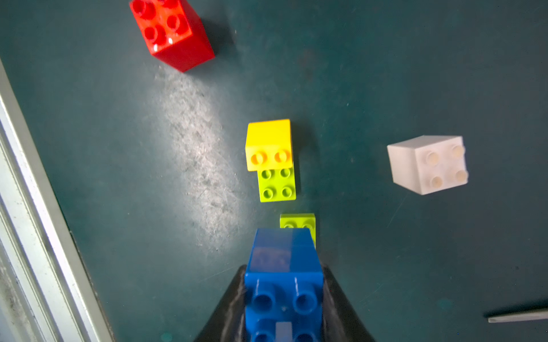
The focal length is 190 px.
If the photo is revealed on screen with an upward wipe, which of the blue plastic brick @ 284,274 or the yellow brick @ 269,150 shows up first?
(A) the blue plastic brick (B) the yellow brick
A
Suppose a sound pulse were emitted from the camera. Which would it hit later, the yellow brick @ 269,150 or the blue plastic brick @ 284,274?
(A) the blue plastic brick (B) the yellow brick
B
